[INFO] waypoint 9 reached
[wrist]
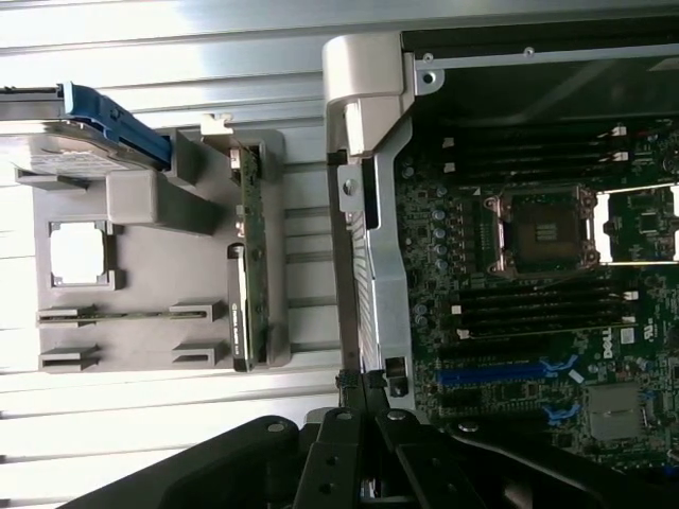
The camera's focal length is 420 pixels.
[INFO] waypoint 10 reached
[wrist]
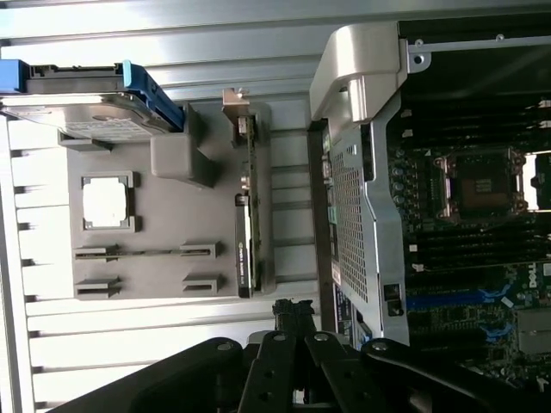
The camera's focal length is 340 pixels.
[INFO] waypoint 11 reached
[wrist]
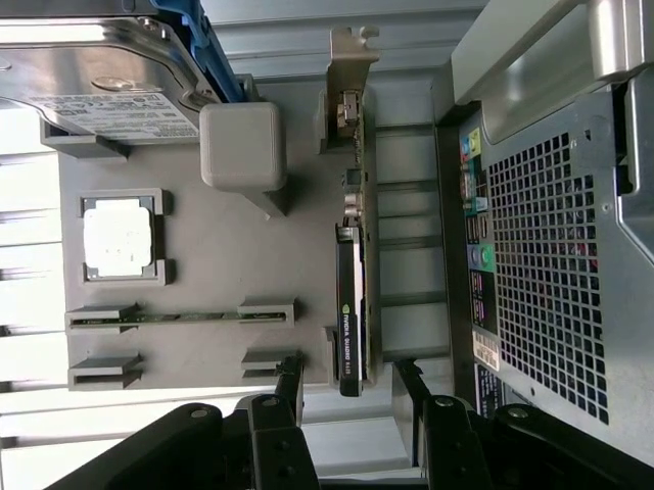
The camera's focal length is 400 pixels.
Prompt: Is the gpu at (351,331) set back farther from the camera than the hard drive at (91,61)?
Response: yes

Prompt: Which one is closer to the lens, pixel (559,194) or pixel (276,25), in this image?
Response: pixel (559,194)

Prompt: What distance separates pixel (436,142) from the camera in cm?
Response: 27.1 centimetres

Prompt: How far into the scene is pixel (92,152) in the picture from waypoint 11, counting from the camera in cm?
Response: 25.7 centimetres

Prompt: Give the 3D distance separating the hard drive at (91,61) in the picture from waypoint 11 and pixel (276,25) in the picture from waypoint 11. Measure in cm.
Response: 17.1 centimetres

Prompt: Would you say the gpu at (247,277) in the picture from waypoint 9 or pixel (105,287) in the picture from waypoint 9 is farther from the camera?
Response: pixel (105,287) in the picture from waypoint 9

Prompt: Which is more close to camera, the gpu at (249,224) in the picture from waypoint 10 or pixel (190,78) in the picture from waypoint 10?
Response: the gpu at (249,224) in the picture from waypoint 10

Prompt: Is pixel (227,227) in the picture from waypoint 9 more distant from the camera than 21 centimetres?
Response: yes

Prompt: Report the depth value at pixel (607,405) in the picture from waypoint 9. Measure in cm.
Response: 35.5 centimetres

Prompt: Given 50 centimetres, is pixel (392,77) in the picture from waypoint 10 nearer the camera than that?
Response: yes

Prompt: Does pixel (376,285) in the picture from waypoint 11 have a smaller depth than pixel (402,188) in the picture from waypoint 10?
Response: yes

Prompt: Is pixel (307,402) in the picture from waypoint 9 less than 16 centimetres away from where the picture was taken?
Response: no

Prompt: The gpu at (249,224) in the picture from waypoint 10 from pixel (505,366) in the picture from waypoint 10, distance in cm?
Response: 32.1 centimetres

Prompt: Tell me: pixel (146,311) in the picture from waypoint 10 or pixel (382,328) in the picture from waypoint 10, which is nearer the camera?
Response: pixel (382,328) in the picture from waypoint 10

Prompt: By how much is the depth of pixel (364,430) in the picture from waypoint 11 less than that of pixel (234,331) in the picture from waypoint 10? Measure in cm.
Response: 8.7 centimetres

